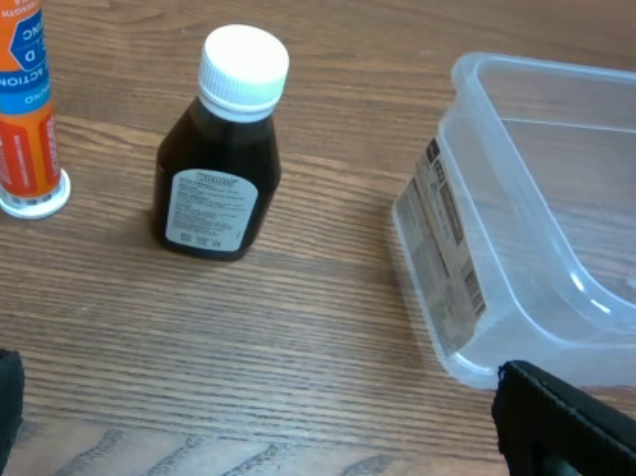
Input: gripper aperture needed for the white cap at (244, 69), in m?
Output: about 0.03 metres
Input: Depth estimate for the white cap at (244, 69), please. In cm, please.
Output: about 16 centimetres
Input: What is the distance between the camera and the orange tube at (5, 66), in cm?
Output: about 17 centimetres
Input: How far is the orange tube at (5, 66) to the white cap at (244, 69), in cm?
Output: about 8 centimetres
